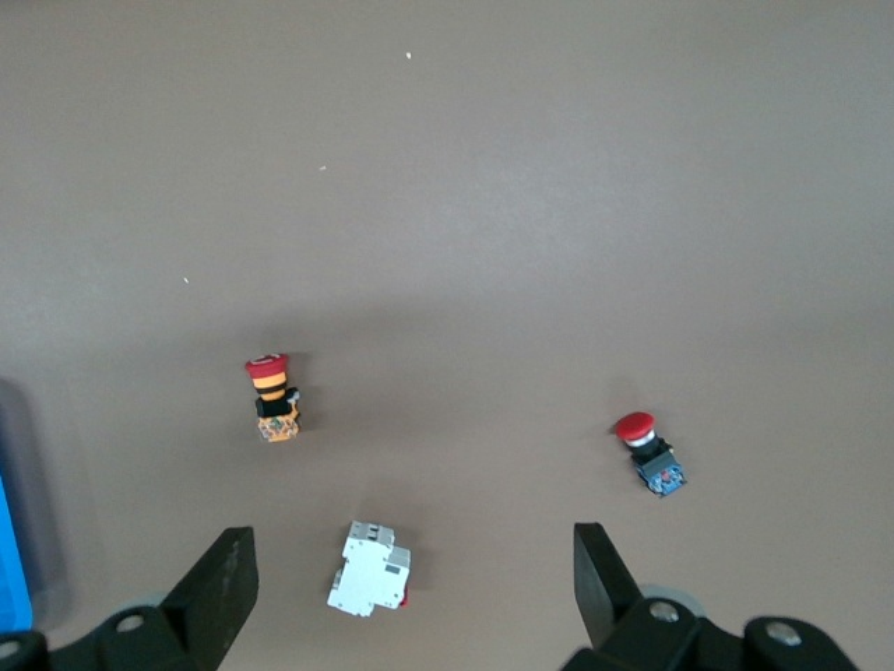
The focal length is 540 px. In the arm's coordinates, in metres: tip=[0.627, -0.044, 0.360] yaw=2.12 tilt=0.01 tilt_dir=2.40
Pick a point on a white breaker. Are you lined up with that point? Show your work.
White breaker: at (369, 569)
Spot straight below the gripper: (430, 357)
Offset right in the picture ≈ -0.061 m
Offset up in the picture ≈ -0.201 m
Picture right, in the arm's axes = (cos(yaw), sin(yaw)) = (cos(2.12), sin(2.12)) = (-0.522, 0.853)
Picture up, in the arm's axes = (-sin(yaw), cos(yaw)) = (-0.853, -0.522)
Move = offset right · picture right + offset up · picture up = -0.061 · (-0.522, 0.853) + (-0.201) · (-0.853, -0.522) = (0.203, 0.053) m
New position = tip + move = (0.627, -0.044) + (0.203, 0.053) = (0.830, 0.009) m
Length of the move = √(0.203² + 0.053²) = 0.210 m
Lined up (within 0.02 m)? 0.210 ≥ 0.02, so no
